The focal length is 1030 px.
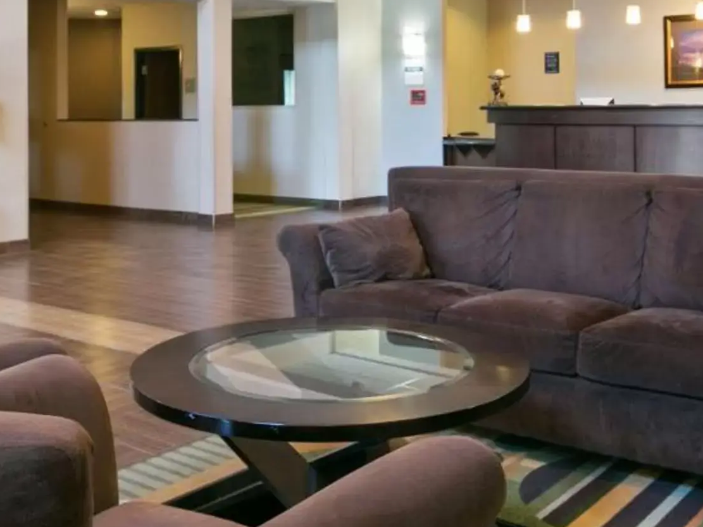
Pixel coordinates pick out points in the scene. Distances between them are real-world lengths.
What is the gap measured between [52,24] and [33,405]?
1023cm

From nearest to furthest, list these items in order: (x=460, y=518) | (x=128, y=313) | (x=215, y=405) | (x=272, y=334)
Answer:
(x=460, y=518) → (x=215, y=405) → (x=272, y=334) → (x=128, y=313)

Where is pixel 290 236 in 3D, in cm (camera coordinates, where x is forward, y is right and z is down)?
(378, -22, -9)

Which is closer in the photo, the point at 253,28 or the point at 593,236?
the point at 593,236

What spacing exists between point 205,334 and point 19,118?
617cm

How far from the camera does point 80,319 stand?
5.55 meters

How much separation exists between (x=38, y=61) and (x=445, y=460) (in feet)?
37.3

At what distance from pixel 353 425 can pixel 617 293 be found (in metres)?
1.76

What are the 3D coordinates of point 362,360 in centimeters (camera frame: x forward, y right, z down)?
(254, 3, 24)

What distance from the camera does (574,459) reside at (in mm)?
3140

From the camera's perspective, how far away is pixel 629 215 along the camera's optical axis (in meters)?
3.50

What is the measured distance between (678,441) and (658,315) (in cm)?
42

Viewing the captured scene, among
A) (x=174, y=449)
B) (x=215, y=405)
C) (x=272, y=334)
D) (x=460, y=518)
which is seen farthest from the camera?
(x=174, y=449)

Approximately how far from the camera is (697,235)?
3.31 metres

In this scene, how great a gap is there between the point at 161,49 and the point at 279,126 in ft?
5.24

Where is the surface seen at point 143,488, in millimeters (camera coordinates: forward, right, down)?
(2991, -600, 653)

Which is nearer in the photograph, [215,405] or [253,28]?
[215,405]

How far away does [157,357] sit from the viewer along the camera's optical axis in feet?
8.16

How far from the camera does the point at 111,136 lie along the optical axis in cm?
1154

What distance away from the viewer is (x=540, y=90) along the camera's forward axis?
1297cm

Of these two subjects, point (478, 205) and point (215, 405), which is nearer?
point (215, 405)

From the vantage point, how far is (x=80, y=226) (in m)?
10.4

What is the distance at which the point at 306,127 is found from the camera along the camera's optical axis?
12.1 m
